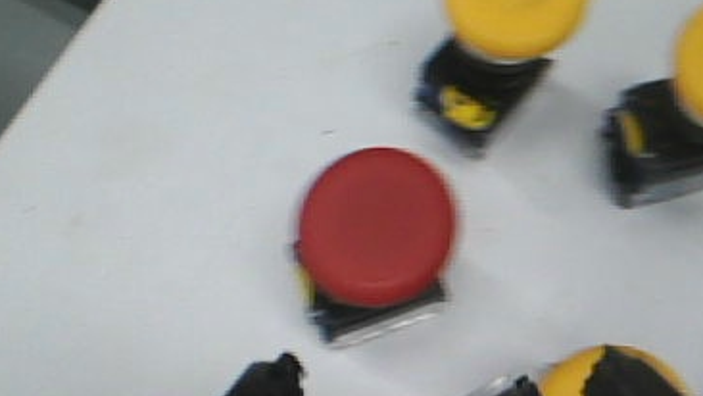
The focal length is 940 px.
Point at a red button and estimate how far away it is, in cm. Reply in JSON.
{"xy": [377, 216], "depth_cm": 21.6}
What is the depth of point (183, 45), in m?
0.305
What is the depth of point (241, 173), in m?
0.294
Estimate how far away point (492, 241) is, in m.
0.294
